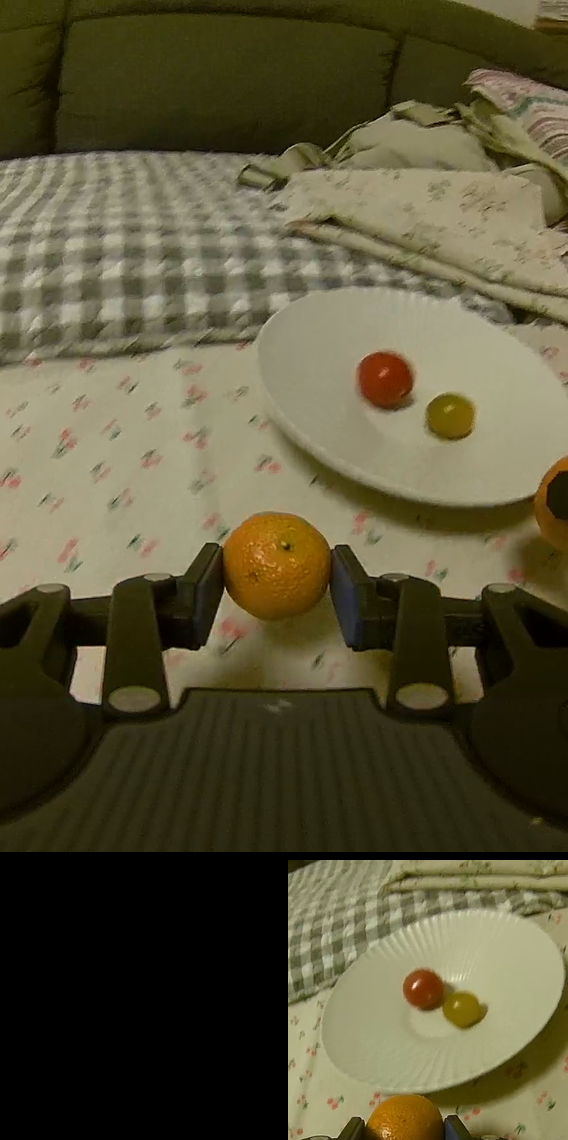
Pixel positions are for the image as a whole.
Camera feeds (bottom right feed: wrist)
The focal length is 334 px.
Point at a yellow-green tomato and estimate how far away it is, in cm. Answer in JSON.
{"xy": [462, 1008], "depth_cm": 25.9}
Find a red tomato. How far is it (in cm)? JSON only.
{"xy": [423, 987], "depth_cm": 28.5}
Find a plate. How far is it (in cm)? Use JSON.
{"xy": [386, 1056], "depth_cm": 26.3}
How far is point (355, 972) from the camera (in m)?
0.329
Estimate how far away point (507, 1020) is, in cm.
24.0
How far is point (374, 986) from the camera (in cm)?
32.2
